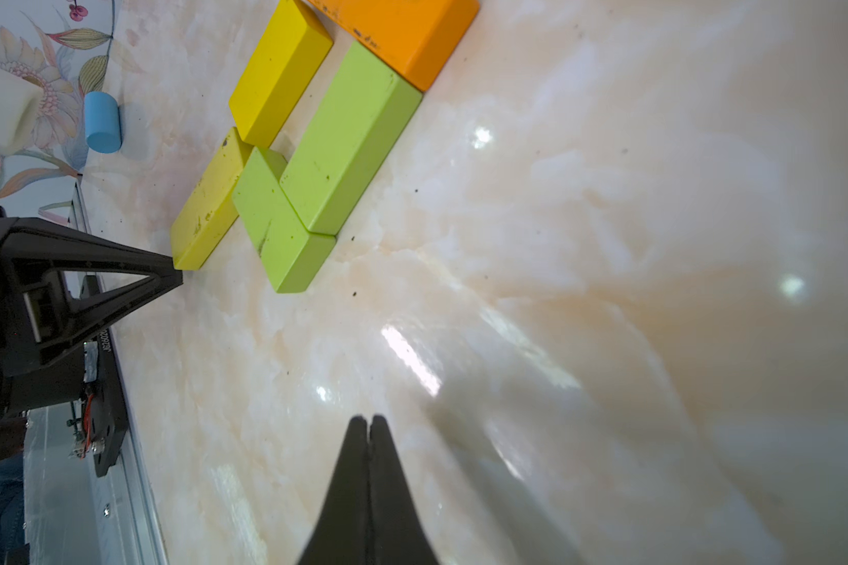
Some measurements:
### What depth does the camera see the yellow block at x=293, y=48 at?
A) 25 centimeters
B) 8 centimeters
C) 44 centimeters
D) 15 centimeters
D)

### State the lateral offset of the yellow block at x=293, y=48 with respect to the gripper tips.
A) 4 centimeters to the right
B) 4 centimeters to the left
B)

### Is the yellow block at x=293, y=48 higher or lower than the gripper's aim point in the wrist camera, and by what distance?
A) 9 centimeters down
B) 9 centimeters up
B)

